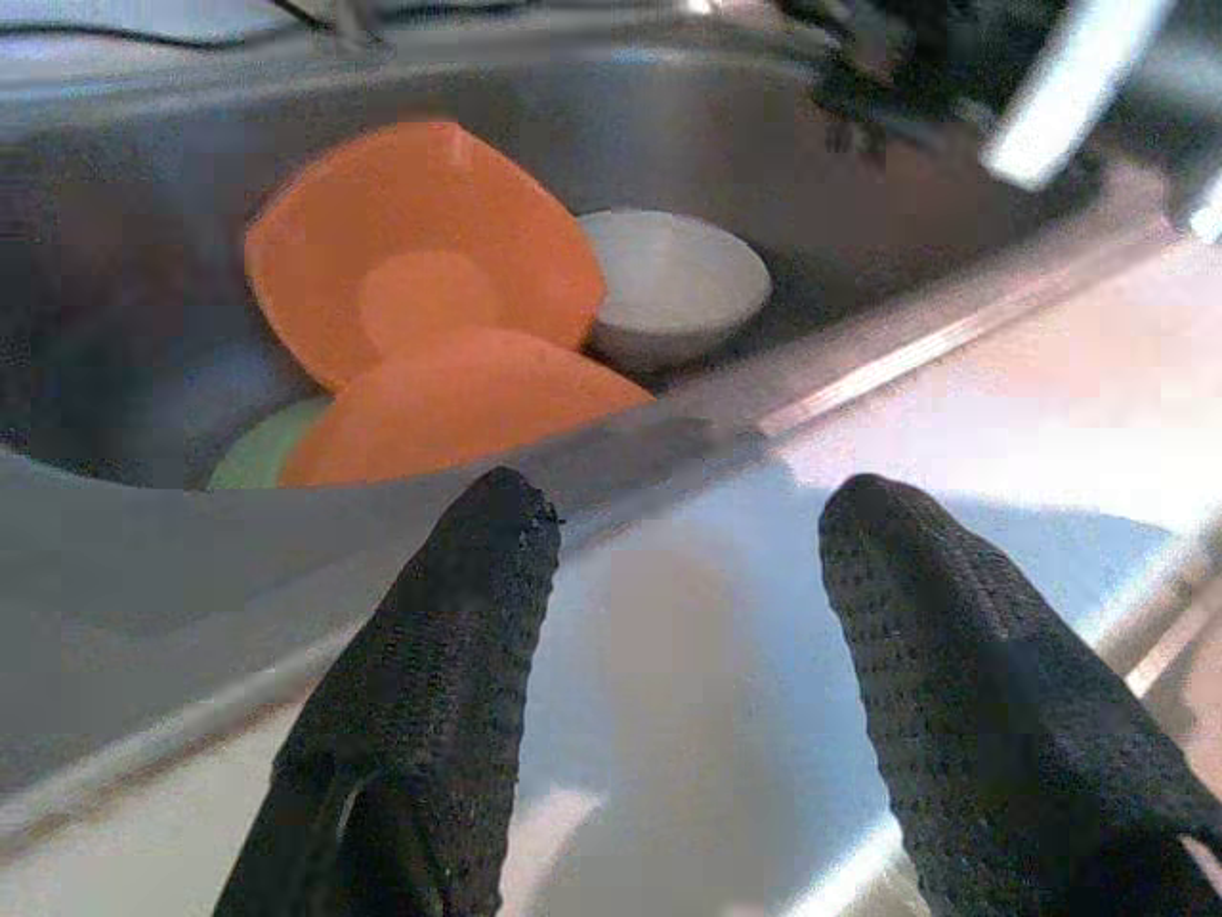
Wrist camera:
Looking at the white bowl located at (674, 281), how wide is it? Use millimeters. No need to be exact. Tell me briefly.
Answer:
114 mm
